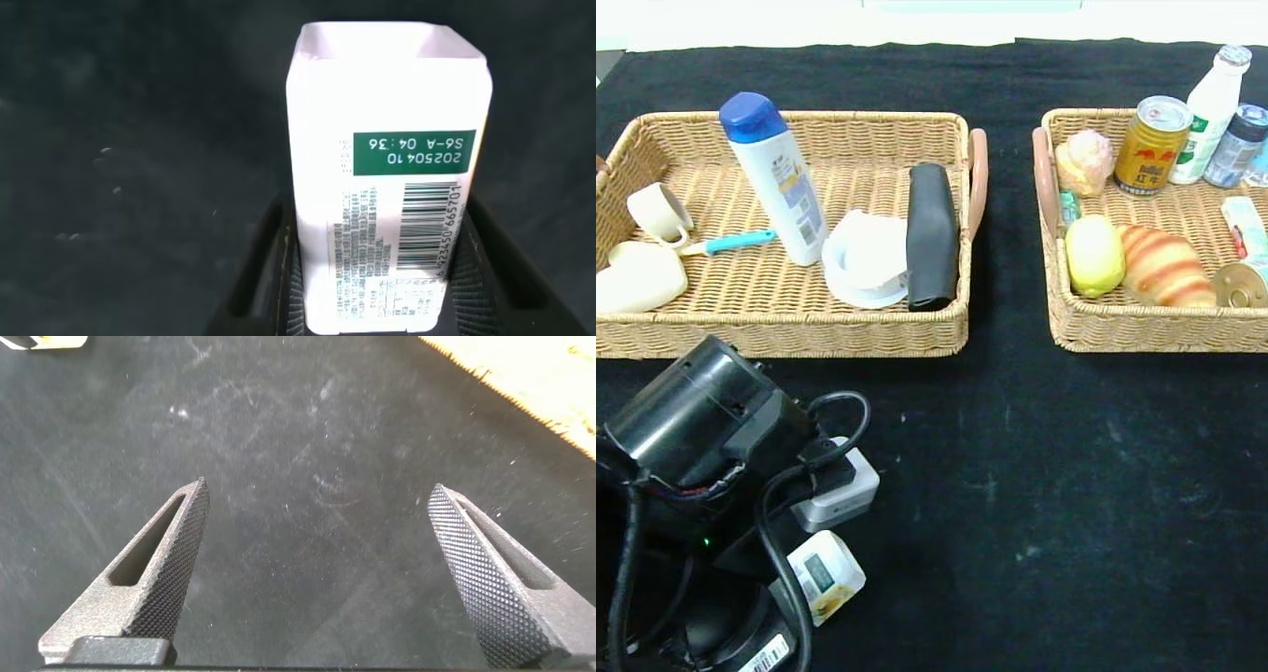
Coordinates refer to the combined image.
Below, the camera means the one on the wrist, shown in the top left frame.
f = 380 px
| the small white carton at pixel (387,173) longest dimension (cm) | 8.7 |
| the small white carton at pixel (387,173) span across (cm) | 4.1 |
